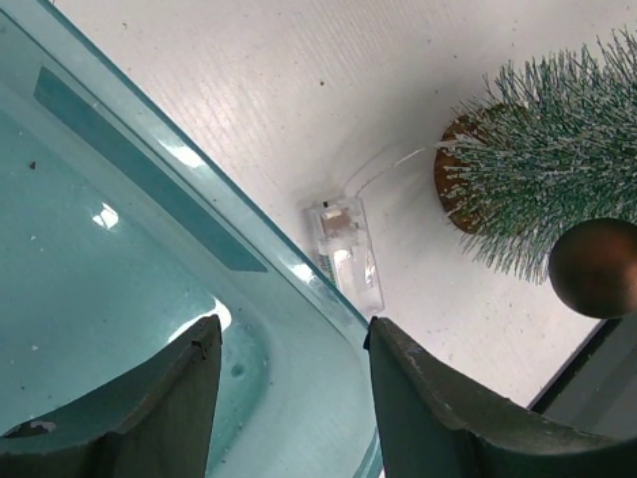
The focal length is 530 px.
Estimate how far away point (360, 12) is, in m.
0.329
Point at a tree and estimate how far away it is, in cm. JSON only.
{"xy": [617, 133], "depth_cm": 24.6}
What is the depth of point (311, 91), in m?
0.322
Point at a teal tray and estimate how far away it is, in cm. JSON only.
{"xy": [49, 231], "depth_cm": 26.7}
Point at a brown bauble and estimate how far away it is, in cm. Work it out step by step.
Location: (602, 272)
Edges: (605, 219), (605, 318)
Apparent span = 318 - 219 = 99 px
True span ≈ 4.5 cm
Depth = focal length × true span / apparent span = 530 × 4.5 / 99 = 24.1 cm
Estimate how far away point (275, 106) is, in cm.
31.3
